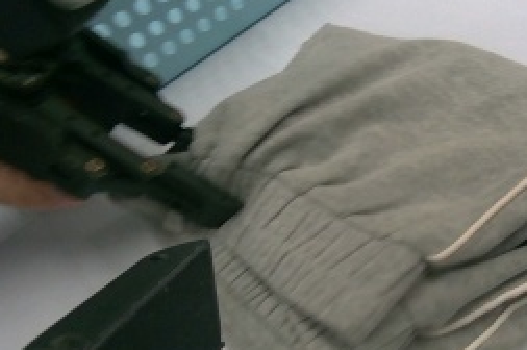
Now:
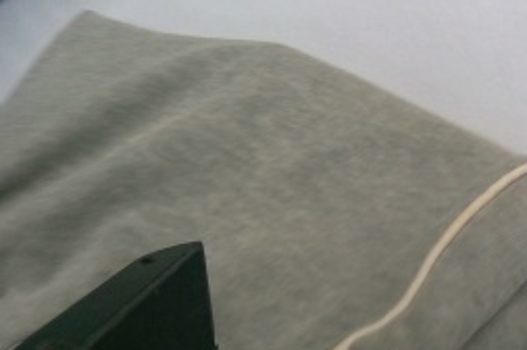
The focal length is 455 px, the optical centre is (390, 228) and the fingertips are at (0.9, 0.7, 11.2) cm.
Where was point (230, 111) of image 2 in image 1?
[438, 72]
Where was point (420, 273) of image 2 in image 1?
out of view
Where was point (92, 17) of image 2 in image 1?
[333, 25]
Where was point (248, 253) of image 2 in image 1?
[457, 147]
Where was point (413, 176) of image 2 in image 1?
out of view
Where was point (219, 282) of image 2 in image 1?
[441, 161]
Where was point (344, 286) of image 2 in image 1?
[523, 165]
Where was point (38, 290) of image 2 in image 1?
[321, 164]
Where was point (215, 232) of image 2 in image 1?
[429, 140]
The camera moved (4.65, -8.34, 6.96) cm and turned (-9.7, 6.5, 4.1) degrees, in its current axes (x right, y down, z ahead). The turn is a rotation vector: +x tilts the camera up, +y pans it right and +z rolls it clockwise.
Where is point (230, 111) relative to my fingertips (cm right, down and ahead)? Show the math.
Same point in image 1: (438, 72)
Lens distortion: small
With the camera's turn undone = (438, 72) rotated by (9.7, -6.5, -4.1) degrees = (373, -21)
Shift in x = 373 - 230 = 143 px
Pixels from centre = 373 - 390 = -17 px
Depth = (focal length * move right - pixels from centre * move ahead) / shift = (455 * 4.65 - (-17) * 6.96) / 143 = (2115.75 - (-118.32)) / 143 = 2234.07 / 143 = 15.6 cm
Right of the camera = (x - centre x) * depth / focal length = (230 - 390) * 15.6 / 455 = -5.5 cm
Down from the camera = (y - centre y) * depth / focal length = (111 - 228) * 15.6 / 455 = -4.0 cm
From the fingertips = (right, down, depth) - fingertips = (-5.5, -4.0, 15.6) - (0.9, 0.7, 11.2) = (-6.4, -4.7, 4.4) cm
Between the fingers? no
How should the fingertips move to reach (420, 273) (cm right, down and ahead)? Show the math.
Same point in image 1: out of view, so can't triangulate
Estimated depth ~ 11.1 cm
Right of the camera = (x - centre x) * depth / focal length = (420 - 390) * 11.1 / 455 = 0.7 cm
Down from the camera = (y - centre y) * depth / focal length = (273 - 228) * 11.1 / 455 = 1.1 cm
From the fingertips = (right, down, depth) - fingertips = (0.7, 1.1, 11.1) - (0.9, 0.7, 11.2) = (-0.2, 0.4, -0.1) cm
Between the fingers? yes
